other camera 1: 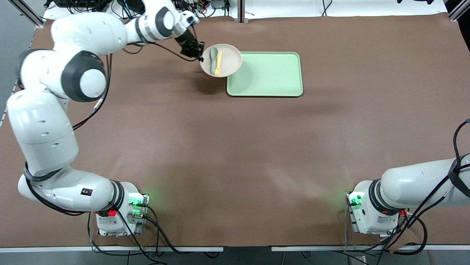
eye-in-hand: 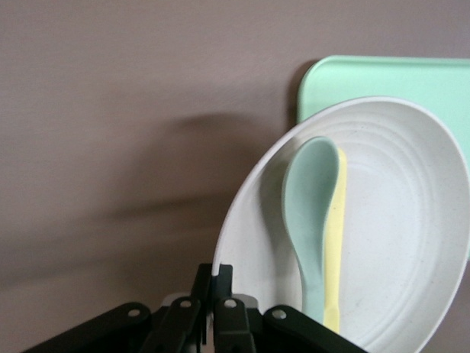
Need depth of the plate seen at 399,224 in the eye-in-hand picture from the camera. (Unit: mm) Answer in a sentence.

Looking through the camera, the plate seen at 399,224 in the eye-in-hand picture is about 222 mm away.

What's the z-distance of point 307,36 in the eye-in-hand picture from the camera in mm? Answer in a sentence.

Measured from the camera, point 307,36 in the eye-in-hand picture is 262 mm away.

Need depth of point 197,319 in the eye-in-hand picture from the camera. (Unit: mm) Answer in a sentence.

The camera is separated from point 197,319 in the eye-in-hand picture by 114 mm.

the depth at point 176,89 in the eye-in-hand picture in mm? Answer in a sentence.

The range from the camera to point 176,89 in the eye-in-hand picture is 227 mm.

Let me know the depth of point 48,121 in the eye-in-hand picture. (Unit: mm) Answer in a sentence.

Looking through the camera, point 48,121 in the eye-in-hand picture is about 199 mm away.

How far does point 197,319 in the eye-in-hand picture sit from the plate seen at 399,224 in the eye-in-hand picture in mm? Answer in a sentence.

The plate seen at 399,224 in the eye-in-hand picture and point 197,319 in the eye-in-hand picture are 177 mm apart.

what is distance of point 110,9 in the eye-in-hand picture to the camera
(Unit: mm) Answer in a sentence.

The distance from the camera to point 110,9 in the eye-in-hand picture is 200 mm.

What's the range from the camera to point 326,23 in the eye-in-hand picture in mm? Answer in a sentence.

From where the picture was taken, point 326,23 in the eye-in-hand picture is about 266 mm away.

